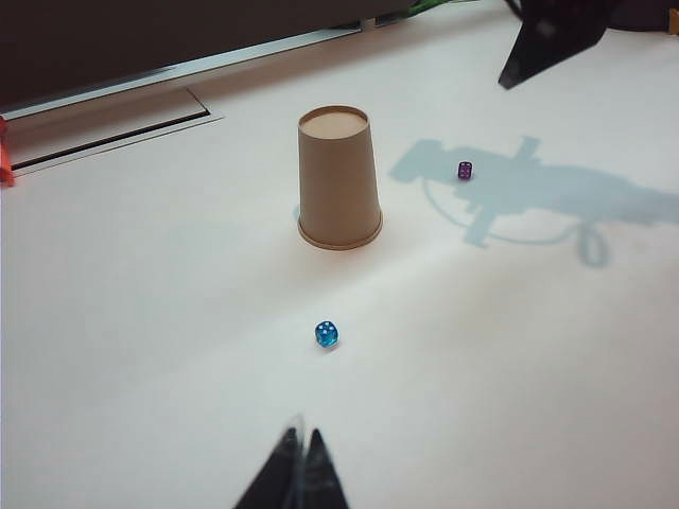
Input: The dark purple die located at column 466, row 169 — how far ahead of the fingertips along the approach axis? Answer in a sentence.
Output: Along the gripper's pointing direction, the dark purple die located at column 466, row 169 lies ahead of the fingertips by 36.9 centimetres.
Input: Along the tool's pointing axis, how far past the tip is the light blue die located at column 326, row 335? Answer in a sentence.
Output: The gripper's remaining advance to be level with the light blue die located at column 326, row 335 is 18.2 centimetres.
Input: How far away along the pointing direction is the paper cup from the gripper fingertips? Answer in a sentence.
Output: Only counting the approach direction, the paper cup is forward of the fingertip plane by 26.9 centimetres.
Input: Does the direction the gripper faces take it within 2 centimetres of the paper cup? (yes/no)
Output: no
